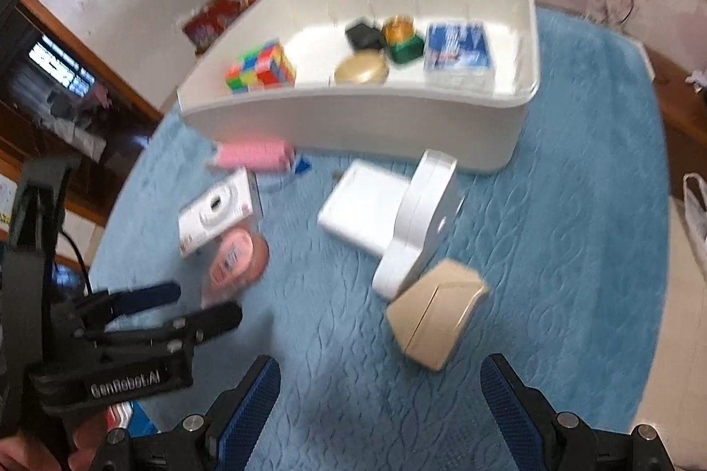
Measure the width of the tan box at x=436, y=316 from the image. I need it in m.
roughly 0.039 m
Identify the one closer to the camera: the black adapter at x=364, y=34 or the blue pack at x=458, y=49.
the blue pack
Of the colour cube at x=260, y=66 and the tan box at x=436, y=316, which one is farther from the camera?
the colour cube
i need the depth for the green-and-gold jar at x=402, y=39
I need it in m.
roughly 0.226 m
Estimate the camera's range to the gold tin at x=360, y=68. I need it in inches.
roughly 9.5 in
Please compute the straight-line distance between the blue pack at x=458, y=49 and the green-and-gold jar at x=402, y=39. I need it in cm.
roughly 6.1 cm
